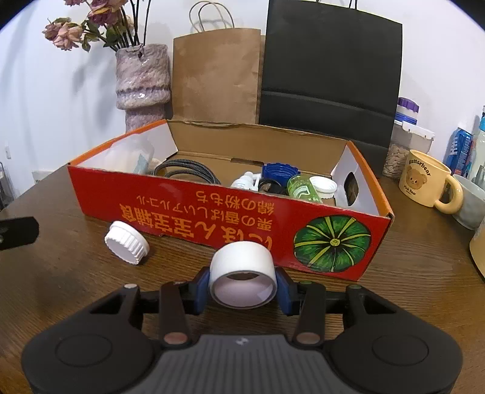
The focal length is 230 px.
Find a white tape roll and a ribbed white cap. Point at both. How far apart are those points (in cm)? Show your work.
White tape roll: at (241, 262), depth ≈ 12.3 cm
Ribbed white cap: at (123, 240), depth ≈ 15.9 cm
Gap in the image plane ≈ 9.3 cm
Depth gap = 15.9 − 12.3 = 3.6 cm
Distance = √(gap in the image plane² + depth gap²) = √(9.3² + 3.6²) = 10.0 cm
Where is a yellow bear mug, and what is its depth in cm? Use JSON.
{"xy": [425, 177], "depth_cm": 28.5}
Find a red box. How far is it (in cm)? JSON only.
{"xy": [329, 240], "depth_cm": 15.7}
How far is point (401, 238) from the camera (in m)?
0.231
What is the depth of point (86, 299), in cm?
14.3
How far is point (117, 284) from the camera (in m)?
0.162
